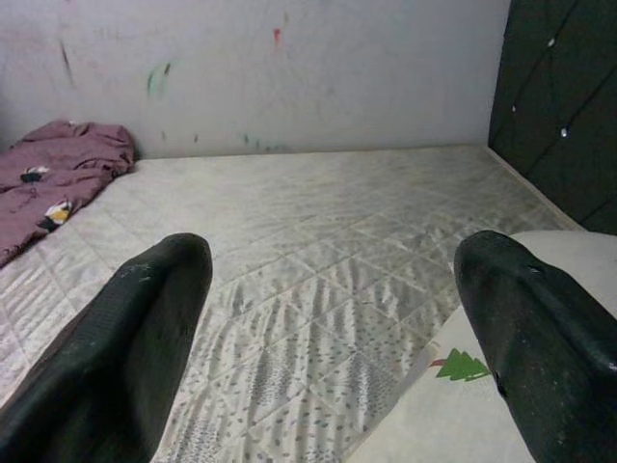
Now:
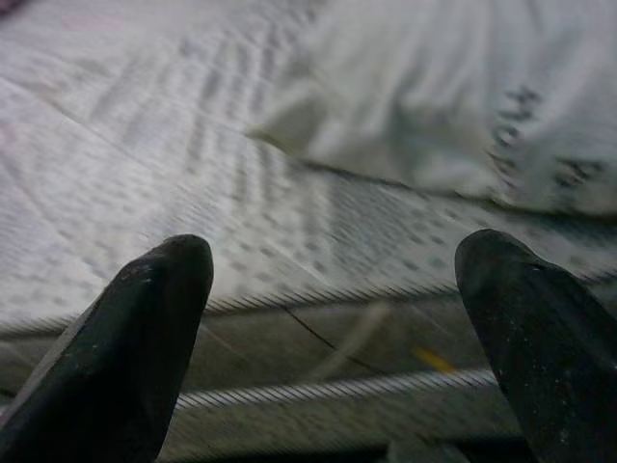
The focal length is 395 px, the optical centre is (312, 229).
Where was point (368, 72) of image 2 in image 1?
out of view
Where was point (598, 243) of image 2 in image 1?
out of view
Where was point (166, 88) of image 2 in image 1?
[217, 379]
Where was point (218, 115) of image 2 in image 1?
[264, 444]
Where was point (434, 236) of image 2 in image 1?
out of view
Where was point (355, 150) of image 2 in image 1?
out of view
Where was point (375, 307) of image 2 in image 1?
out of view
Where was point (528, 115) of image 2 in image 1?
out of view
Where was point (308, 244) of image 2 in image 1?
out of view
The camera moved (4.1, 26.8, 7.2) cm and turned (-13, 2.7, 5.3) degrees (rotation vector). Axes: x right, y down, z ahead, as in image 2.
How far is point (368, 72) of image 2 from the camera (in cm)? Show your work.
In image 1: out of view, so can't triangulate
Estimated depth ≈ 26.4 cm
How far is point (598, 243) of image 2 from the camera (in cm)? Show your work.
In image 1: out of view, so can't triangulate
Estimated depth ≈ 24.1 cm
